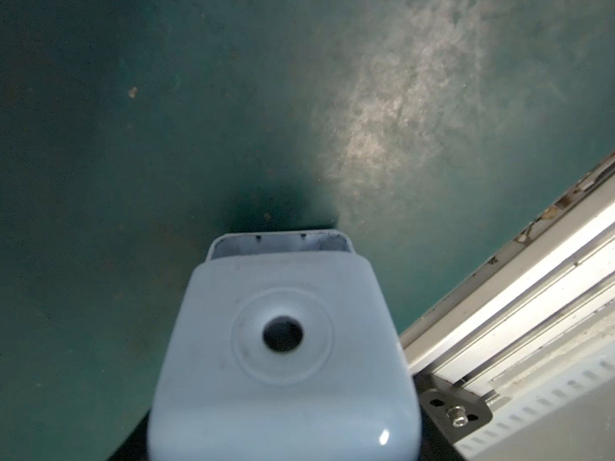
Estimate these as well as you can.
| estimated depth of the spot at <243, 6> | 8 centimeters |
| nearer the camera, the spot at <202, 297> or the spot at <242, 204> | The spot at <202, 297> |
| depth reading for the spot at <513, 411> | 20 centimeters |
| the spot at <358, 136> depth from viewpoint | 10 centimeters |
| the spot at <549, 4> camera distance | 9 centimeters |
| the spot at <556, 74>–the spot at <358, 136> distance | 7 centimeters |
